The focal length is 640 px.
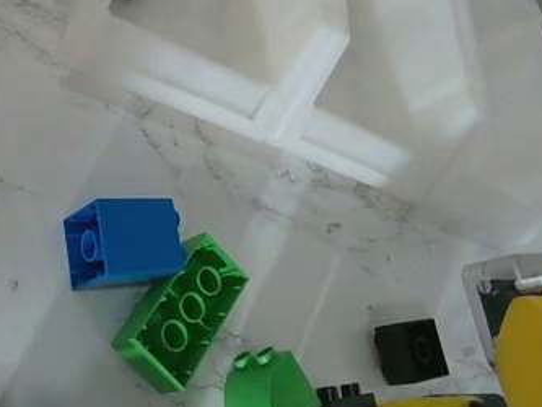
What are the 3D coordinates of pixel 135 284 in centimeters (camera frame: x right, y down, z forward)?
(-5.9, 3.5, 27.9)

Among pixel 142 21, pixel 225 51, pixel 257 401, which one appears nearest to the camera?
pixel 257 401

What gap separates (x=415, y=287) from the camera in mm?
431

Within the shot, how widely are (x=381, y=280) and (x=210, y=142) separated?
141 mm

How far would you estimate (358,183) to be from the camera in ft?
1.401

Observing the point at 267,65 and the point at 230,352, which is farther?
the point at 267,65

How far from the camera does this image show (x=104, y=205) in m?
0.254

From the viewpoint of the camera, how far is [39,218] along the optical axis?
0.266m

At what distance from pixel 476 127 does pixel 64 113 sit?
24.3 cm

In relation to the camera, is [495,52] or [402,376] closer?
[402,376]

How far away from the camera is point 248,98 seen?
0.321m

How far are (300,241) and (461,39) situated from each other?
0.167 m

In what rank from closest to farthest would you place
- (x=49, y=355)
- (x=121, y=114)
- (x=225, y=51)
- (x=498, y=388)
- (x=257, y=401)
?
(x=49, y=355) → (x=257, y=401) → (x=121, y=114) → (x=225, y=51) → (x=498, y=388)

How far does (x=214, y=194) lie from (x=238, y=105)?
0.050 metres

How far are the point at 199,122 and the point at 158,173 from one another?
45 millimetres

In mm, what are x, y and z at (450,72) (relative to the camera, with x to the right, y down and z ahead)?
(110, -82, 409)

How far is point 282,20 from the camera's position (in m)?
0.342

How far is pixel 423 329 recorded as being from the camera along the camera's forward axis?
386mm

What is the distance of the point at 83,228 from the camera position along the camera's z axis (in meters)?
0.267

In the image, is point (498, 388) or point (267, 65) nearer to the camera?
point (267, 65)

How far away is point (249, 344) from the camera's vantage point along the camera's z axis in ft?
1.068

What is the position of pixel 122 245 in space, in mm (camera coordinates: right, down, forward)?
(-60, 17, 255)

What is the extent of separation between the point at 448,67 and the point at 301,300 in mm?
174
